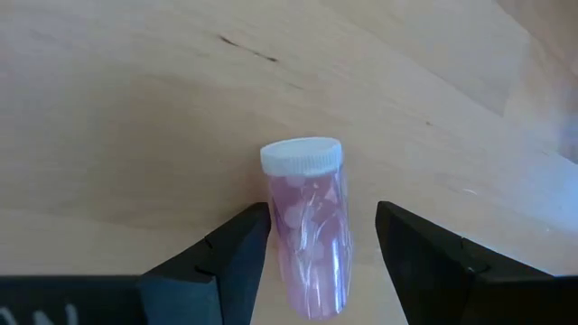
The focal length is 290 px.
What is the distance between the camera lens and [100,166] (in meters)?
0.081

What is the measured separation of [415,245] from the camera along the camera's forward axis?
0.078m

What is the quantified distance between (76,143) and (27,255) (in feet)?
0.108

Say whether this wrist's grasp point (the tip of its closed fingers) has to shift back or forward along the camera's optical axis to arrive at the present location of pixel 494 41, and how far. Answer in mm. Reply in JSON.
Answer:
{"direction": "forward", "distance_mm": 20}

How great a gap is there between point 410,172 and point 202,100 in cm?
8.7

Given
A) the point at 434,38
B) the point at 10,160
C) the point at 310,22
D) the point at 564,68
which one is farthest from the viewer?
the point at 564,68

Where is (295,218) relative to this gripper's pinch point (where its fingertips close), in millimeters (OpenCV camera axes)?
(-9, -1, -11)

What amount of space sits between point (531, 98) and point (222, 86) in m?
0.153

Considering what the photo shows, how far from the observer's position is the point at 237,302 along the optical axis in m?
0.074

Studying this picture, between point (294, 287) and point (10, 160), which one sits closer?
point (10, 160)

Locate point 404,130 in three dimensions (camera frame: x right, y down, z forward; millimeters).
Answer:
(46, -14, 118)

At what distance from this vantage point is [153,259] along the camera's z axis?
0.294 feet

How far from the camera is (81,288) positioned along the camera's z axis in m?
0.035

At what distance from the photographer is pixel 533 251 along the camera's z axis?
0.167 meters

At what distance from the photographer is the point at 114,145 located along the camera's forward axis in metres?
0.081

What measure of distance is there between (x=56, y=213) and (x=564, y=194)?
0.792 ft

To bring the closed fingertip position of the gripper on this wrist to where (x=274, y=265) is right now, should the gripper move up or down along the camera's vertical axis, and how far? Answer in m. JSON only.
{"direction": "down", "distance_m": 0.018}

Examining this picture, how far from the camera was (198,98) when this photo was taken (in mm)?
88

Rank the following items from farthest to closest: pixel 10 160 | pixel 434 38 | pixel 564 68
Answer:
pixel 564 68, pixel 434 38, pixel 10 160

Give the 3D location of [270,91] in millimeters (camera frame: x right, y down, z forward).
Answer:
(-7, -24, 96)

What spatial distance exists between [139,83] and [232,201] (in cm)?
4.5

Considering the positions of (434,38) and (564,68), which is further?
(564,68)

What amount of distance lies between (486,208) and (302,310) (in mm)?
106

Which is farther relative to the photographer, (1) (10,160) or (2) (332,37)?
(2) (332,37)

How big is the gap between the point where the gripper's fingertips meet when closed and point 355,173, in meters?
0.021

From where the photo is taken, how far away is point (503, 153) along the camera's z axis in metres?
0.144

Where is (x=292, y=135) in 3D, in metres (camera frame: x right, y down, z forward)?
(0.000, -0.010, 0.101)
